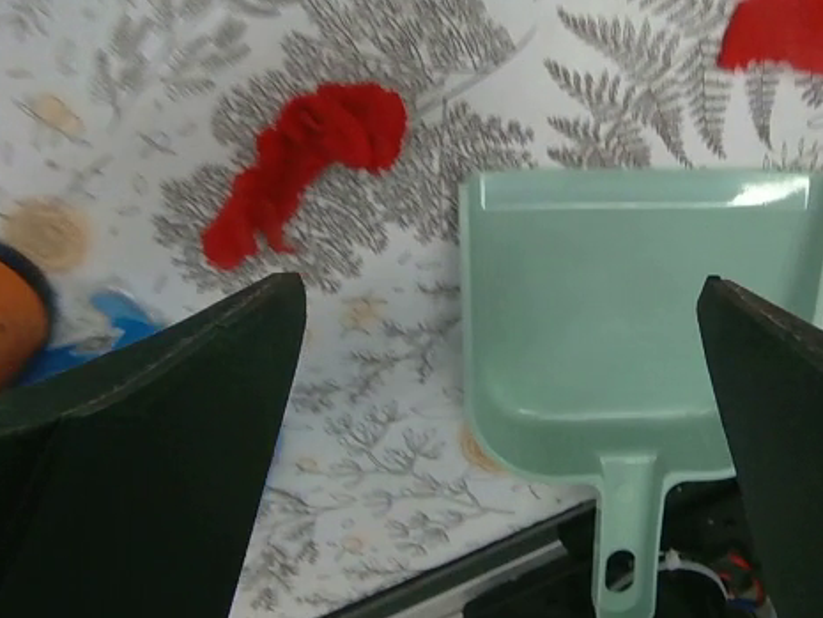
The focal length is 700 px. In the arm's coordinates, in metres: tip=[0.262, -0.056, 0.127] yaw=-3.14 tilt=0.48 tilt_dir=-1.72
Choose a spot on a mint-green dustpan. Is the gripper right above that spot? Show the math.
Mint-green dustpan: at (586, 264)
Where the gripper would land: (481, 138)
Offset right in the image ≈ 0.042 m
Offset up in the image ≈ -0.053 m
Image right, in the arm's axes = (cos(yaw), sin(yaw)) = (cos(-3.14), sin(-3.14)) = (-1.000, -0.002)
Image up, in the arm's axes = (-sin(yaw), cos(yaw)) = (0.002, -1.000)
Move = offset right · image right + offset up · image up = 0.042 · (-1.000, -0.002) + (-0.053) · (0.002, -1.000) = (-0.042, 0.053) m
New position = tip + move = (0.262, -0.056) + (-0.042, 0.053) = (0.220, -0.003) m
Length of the move = √((-0.042)² + 0.053²) = 0.068 m
Lined up (within 0.02 m)? 0.068 ≥ 0.02, so no
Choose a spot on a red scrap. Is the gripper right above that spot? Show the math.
Red scrap: at (351, 126)
Where the gripper would land: (481, 138)
Offset right in the image ≈ -0.042 m
Offset up in the image ≈ 0.013 m
Image right, in the arm's axes = (cos(yaw), sin(yaw)) = (cos(-3.14), sin(-3.14)) = (-1.000, -0.002)
Image up, in the arm's axes = (-sin(yaw), cos(yaw)) = (0.002, -1.000)
Move = offset right · image right + offset up · image up = -0.042 · (-1.000, -0.002) + 0.013 · (0.002, -1.000) = (0.042, -0.013) m
New position = tip + move = (0.262, -0.056) + (0.042, -0.013) = (0.304, -0.069) m
Length of the move = √(0.042² + (-0.013)²) = 0.044 m
Lined up (within 0.02 m)? 0.044 ≥ 0.02, so no
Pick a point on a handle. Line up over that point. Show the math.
Handle: at (630, 512)
Where the gripper would land: (481, 138)
Offset right in the image ≈ 0.062 m
Offset up in the image ≈ -0.159 m
Image right, in the arm's axes = (cos(yaw), sin(yaw)) = (cos(-3.14), sin(-3.14)) = (-1.000, -0.002)
Image up, in the arm's axes = (-sin(yaw), cos(yaw)) = (0.002, -1.000)
Move = offset right · image right + offset up · image up = 0.062 · (-1.000, -0.002) + (-0.159) · (0.002, -1.000) = (-0.062, 0.159) m
New position = tip + move = (0.262, -0.056) + (-0.062, 0.159) = (0.200, 0.103) m
Length of the move = √((-0.062)² + 0.159²) = 0.171 m
Lined up already (within 0.02 m)? 0.171 ≥ 0.02, so no
